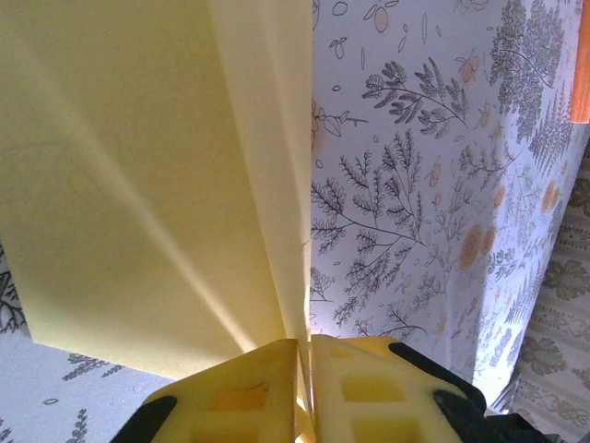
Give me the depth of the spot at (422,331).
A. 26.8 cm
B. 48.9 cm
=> A
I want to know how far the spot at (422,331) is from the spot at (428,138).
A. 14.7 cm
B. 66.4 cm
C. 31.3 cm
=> A
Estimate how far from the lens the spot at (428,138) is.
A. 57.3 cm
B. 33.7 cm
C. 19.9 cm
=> C
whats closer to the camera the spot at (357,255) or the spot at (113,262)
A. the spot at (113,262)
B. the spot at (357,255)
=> A
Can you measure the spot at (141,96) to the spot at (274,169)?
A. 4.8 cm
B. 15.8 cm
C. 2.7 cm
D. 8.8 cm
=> A
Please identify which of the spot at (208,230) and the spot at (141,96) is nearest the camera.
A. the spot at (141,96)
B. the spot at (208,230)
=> A
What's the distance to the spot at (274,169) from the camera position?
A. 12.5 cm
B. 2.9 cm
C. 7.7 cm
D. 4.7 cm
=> A
